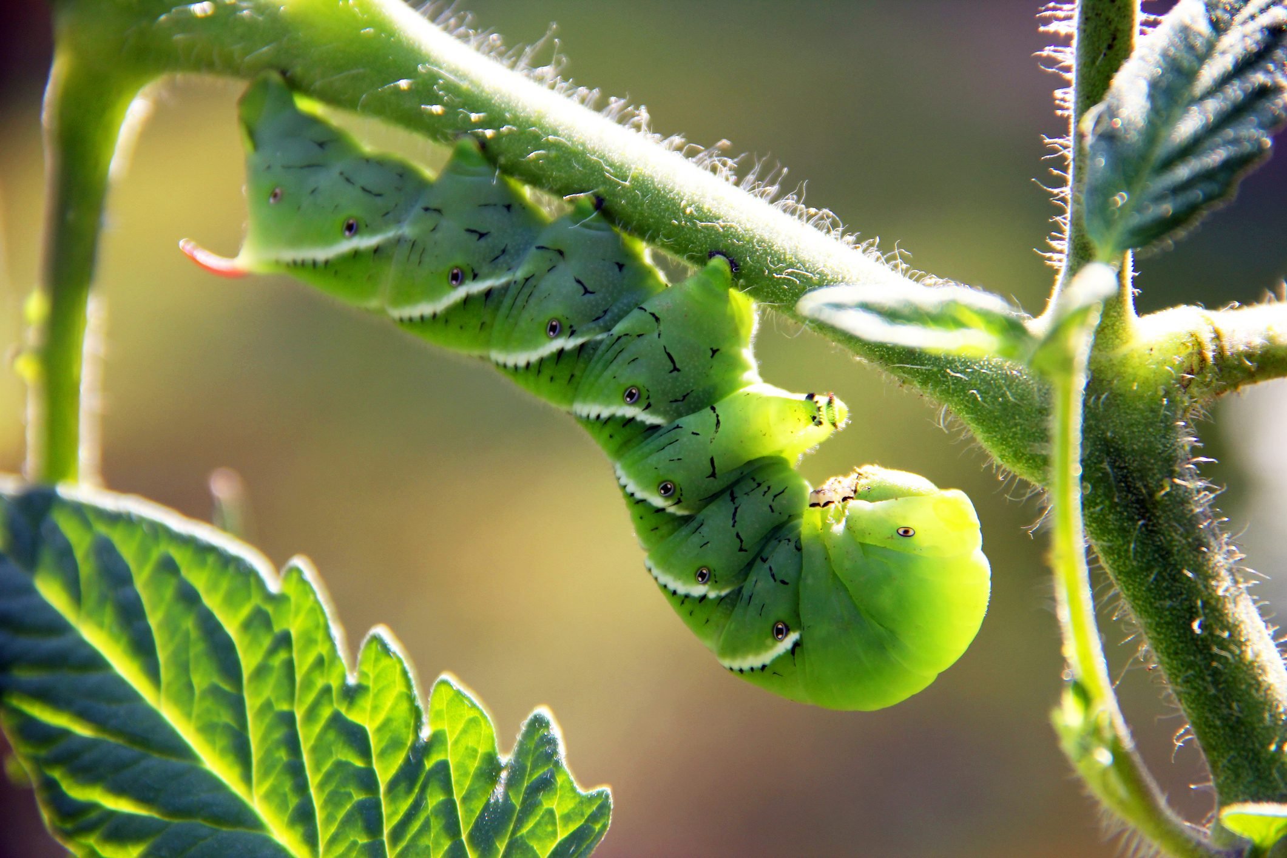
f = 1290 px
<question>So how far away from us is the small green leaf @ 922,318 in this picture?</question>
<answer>8.9 cm</answer>
